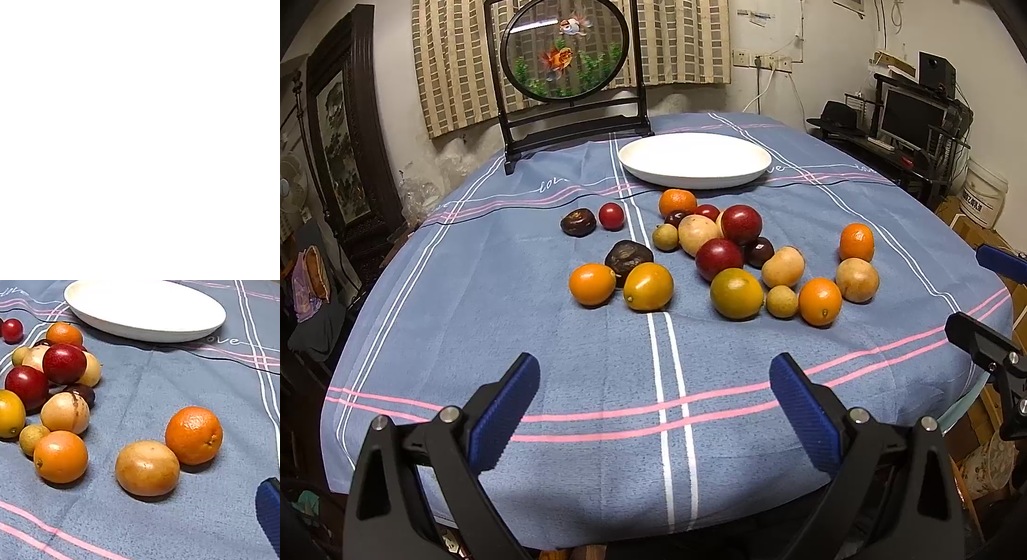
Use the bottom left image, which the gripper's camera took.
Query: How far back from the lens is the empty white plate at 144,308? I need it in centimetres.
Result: Approx. 53.4 centimetres.
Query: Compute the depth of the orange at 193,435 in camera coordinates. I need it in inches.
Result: Approx. 9.2 inches.
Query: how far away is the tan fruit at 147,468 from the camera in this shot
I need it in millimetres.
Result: Approx. 213 millimetres.
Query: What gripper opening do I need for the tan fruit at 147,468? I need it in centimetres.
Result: Approx. 4.6 centimetres.
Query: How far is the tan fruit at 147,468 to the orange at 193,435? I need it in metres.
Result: Approx. 0.046 metres.
